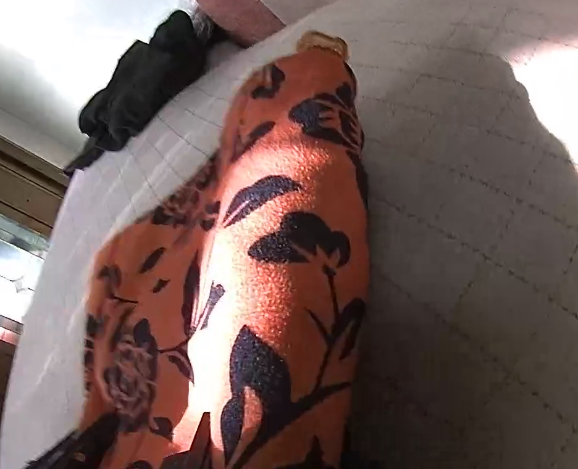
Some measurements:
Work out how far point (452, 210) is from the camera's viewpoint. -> Its depth is about 17.2 cm.
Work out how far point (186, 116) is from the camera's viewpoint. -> Its depth is about 49.1 cm.
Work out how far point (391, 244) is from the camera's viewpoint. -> Its depth is about 18.3 cm.
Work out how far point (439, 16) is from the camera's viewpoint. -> Its depth is about 26.7 cm.
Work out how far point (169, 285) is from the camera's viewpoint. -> Its depth is about 19.8 cm.
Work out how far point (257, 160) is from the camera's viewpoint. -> Its depth is about 13.1 cm.
